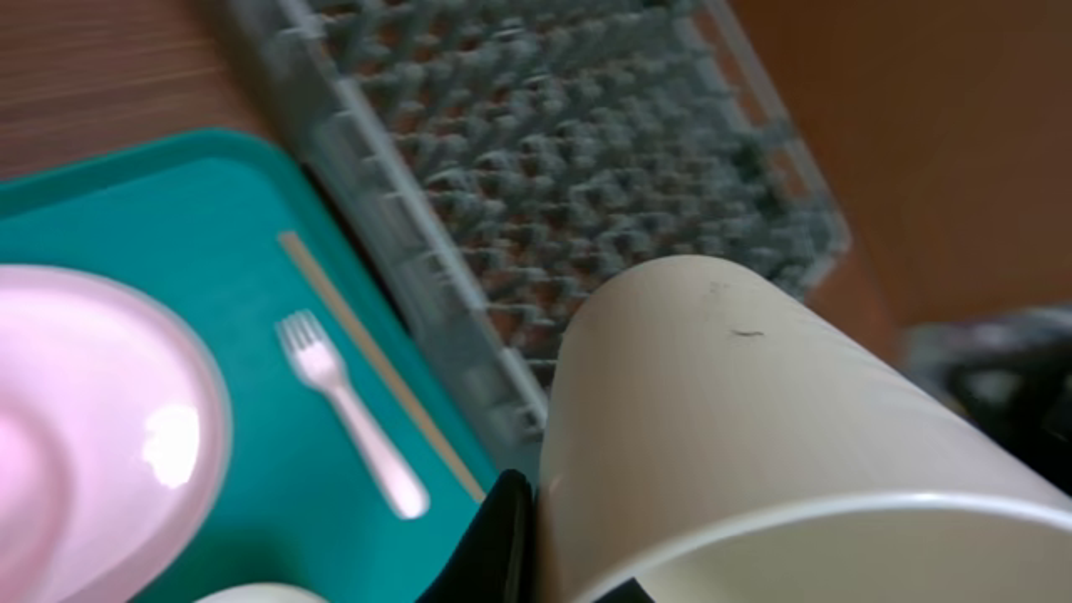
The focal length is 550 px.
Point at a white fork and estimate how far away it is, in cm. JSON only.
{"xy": [314, 357], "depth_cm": 36.1}
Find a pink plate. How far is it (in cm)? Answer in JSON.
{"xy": [109, 365], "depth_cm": 30.0}
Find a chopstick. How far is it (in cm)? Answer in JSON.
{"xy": [292, 242], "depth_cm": 37.8}
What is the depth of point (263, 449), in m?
0.336
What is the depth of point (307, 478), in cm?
34.6
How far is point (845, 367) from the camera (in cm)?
8.0
